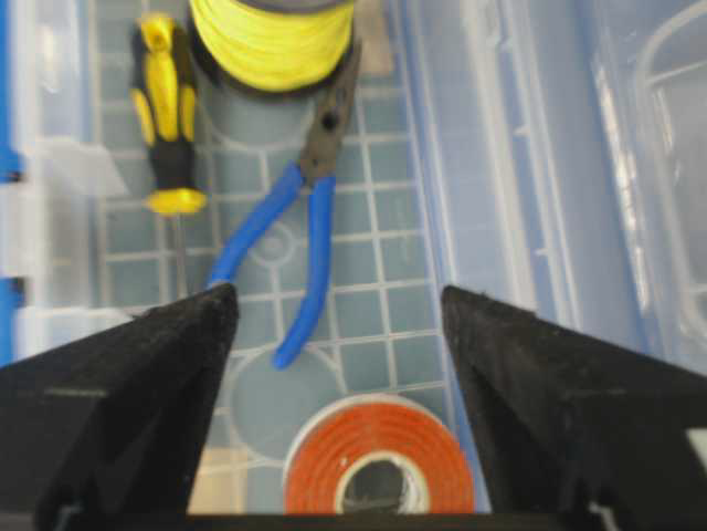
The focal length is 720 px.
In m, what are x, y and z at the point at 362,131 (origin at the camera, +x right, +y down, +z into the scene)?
(0.007, -0.072, 0.360)

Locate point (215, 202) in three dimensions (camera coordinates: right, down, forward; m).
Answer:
(-0.065, -0.036, 0.351)

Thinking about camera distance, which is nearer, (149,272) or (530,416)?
(530,416)

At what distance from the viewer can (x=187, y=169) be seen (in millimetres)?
328

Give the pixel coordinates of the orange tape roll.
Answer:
(370,460)

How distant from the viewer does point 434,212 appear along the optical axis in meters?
0.355

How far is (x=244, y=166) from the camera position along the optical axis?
357 mm

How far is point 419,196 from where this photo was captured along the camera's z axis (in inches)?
14.09

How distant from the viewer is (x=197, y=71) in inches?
14.12

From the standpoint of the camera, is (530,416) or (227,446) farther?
(227,446)

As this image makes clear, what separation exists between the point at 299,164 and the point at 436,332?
10.4 cm

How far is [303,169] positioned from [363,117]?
0.149 ft

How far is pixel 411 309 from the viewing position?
345mm

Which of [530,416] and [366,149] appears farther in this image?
[366,149]

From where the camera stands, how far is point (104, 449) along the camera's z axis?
8.0 cm

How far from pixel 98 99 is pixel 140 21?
45 mm

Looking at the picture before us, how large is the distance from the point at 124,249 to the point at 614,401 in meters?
0.292

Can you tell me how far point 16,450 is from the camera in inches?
3.04
